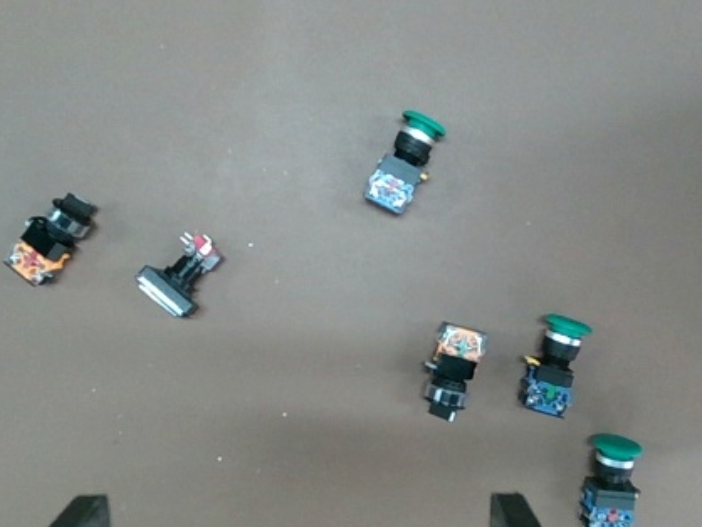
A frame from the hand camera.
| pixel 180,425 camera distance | 54.5 centimetres |
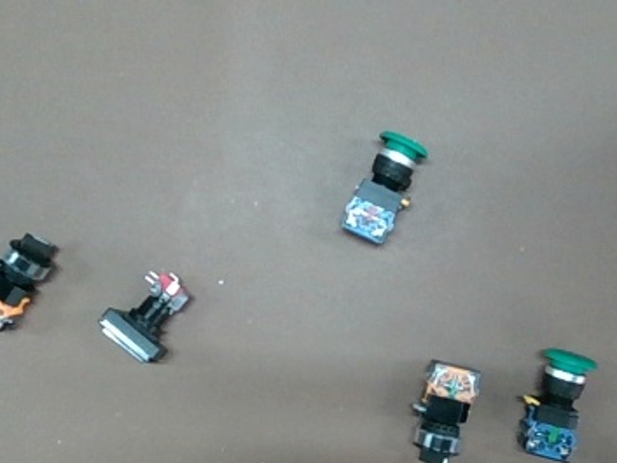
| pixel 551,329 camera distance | 50.9 centimetres |
